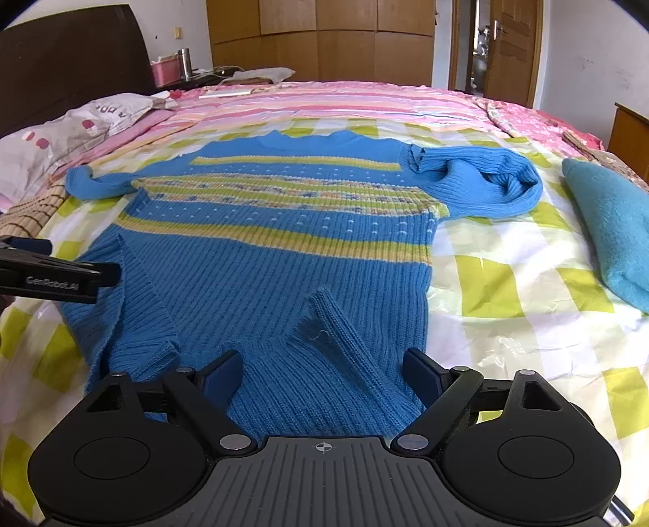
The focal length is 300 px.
In this image, the depth of pixel [487, 250] is roughly 24.0 centimeters.
As the crow flies, pixel [487, 250] to pixel [156, 343] is 26.7 centimeters.
The estimated distance from pixel [80, 206] to pixel [115, 106] is 57.7 centimeters.
Looking through the camera, pixel [493, 116] is about 64.8 centimeters away.
Of pixel [316, 235] and pixel [156, 343], the shallower in depth is pixel [156, 343].
Pixel [102, 173] lies at a distance from pixel [493, 116] of about 94.8 centimeters.
